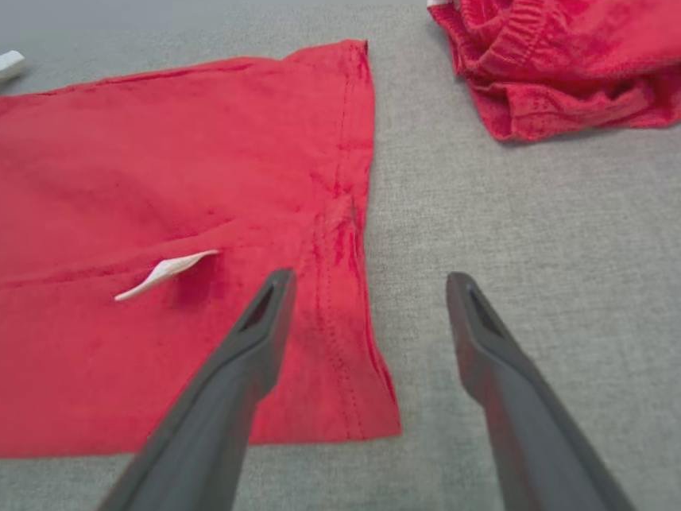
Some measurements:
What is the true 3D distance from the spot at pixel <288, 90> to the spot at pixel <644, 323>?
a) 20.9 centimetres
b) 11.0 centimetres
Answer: a
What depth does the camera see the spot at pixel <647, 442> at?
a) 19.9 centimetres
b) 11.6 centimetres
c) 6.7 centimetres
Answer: b
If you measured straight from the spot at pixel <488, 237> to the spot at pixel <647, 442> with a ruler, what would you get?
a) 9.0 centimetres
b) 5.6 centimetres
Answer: a
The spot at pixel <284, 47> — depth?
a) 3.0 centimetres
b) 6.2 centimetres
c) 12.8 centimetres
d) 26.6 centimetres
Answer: d
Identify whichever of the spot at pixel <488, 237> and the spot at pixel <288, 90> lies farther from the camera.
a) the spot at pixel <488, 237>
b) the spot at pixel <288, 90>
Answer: b
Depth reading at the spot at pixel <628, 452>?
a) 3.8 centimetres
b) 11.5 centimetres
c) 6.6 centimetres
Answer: b
